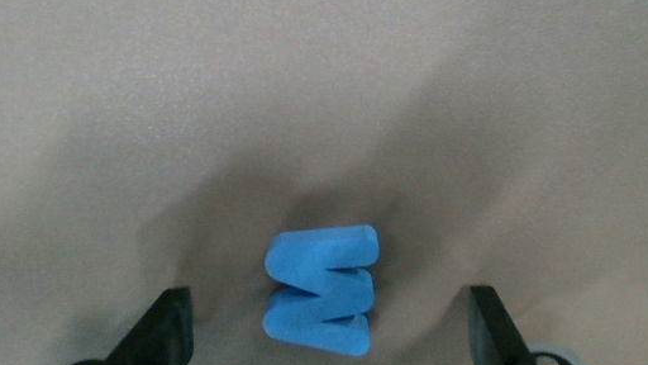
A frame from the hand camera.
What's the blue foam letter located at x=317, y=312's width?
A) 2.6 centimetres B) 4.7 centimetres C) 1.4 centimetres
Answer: A
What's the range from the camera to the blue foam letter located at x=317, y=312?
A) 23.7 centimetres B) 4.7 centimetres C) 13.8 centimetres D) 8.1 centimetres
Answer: C
